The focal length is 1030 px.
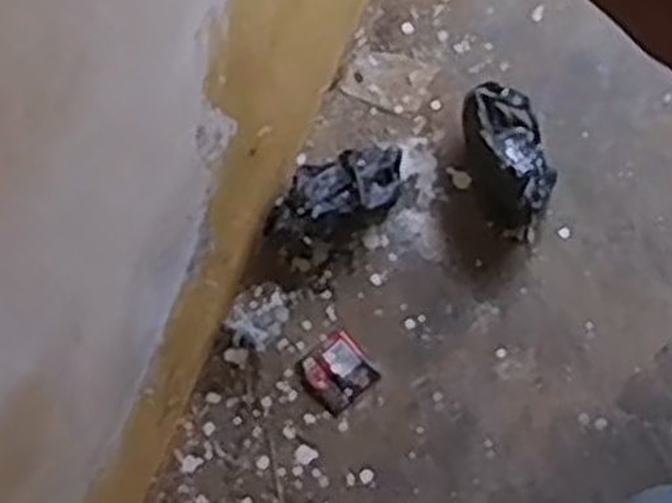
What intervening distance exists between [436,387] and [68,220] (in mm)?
692

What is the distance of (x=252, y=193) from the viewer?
1.397 meters

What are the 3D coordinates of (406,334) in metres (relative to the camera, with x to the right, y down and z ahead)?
(0.100, 0.117, 1.460)

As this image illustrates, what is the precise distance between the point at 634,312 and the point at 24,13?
99.8 cm

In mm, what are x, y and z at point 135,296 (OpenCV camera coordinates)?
(-209, 47, 1119)

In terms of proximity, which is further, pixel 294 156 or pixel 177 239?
pixel 294 156

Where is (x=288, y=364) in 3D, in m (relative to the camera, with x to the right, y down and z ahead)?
(-0.064, 0.158, 1.460)

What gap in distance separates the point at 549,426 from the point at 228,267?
0.491 meters

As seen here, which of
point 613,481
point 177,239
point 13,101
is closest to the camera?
point 13,101

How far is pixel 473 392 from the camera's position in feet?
4.715

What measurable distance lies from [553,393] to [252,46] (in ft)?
2.078

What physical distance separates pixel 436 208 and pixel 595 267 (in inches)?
9.66

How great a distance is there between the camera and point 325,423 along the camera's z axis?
1.439 metres

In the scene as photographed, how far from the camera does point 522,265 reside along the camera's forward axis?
4.813ft

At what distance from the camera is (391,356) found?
145.6 centimetres

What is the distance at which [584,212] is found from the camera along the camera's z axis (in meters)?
1.483

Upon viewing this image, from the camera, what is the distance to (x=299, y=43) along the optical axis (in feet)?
4.300

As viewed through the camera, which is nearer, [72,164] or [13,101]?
[13,101]

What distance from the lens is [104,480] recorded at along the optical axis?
138.8cm

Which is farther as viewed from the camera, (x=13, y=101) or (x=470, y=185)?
(x=470, y=185)

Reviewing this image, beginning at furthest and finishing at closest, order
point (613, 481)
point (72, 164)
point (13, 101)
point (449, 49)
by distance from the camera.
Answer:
point (449, 49), point (613, 481), point (72, 164), point (13, 101)

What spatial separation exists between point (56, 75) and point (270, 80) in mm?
525

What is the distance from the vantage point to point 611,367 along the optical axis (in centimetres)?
142.5
